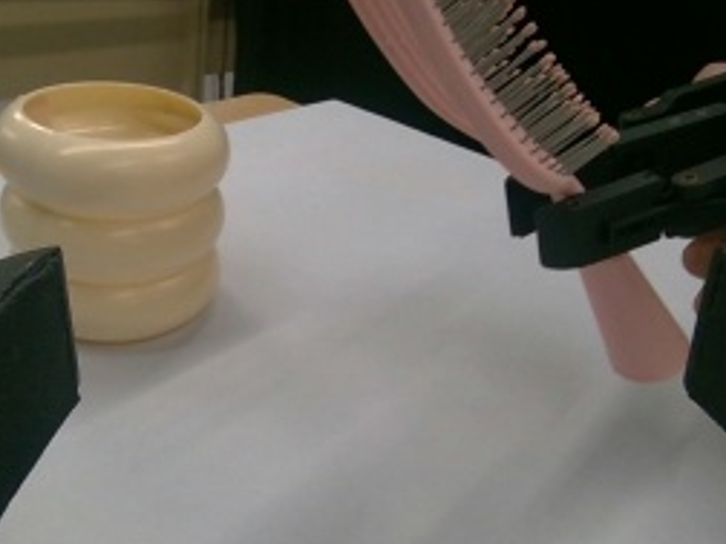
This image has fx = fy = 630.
Quick one: the point at (664, 122) or the point at (191, 303), which is farther out from the camera? -> the point at (191, 303)
How far is the point at (108, 159) from where the picture was taken? -> 240 mm
Could you estimate how far the point at (632, 320) is from the camera? -> 232 mm
